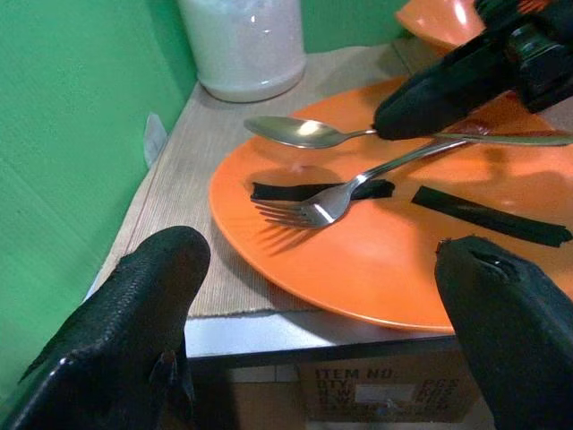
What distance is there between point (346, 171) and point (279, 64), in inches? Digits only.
5.9
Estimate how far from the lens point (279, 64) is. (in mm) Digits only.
342
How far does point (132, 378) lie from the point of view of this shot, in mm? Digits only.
63
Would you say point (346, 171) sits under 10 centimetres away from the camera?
Nope.
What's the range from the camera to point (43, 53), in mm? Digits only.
191
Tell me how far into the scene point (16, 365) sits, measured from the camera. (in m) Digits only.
0.167
